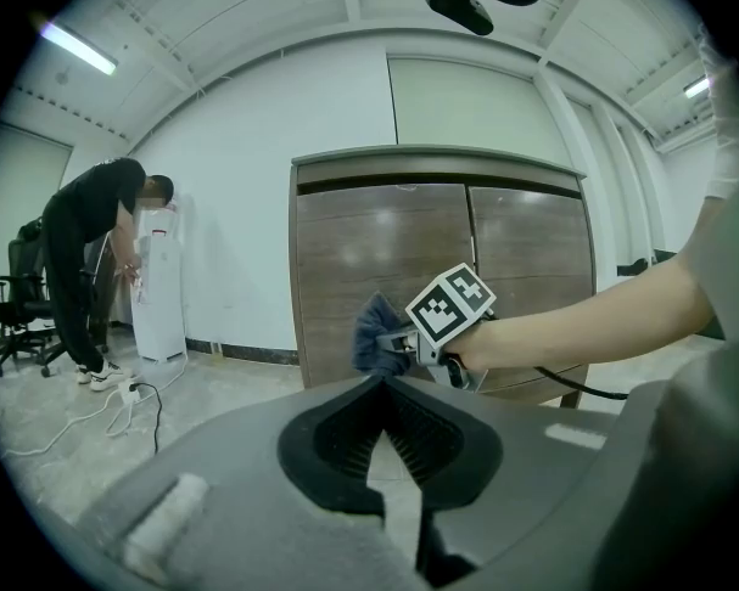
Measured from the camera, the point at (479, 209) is 31.8 centimetres away.
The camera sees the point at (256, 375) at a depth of 84.4 centimetres.
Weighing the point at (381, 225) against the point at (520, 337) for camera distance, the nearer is the point at (520, 337).
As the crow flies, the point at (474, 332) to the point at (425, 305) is 6.9 centimetres.
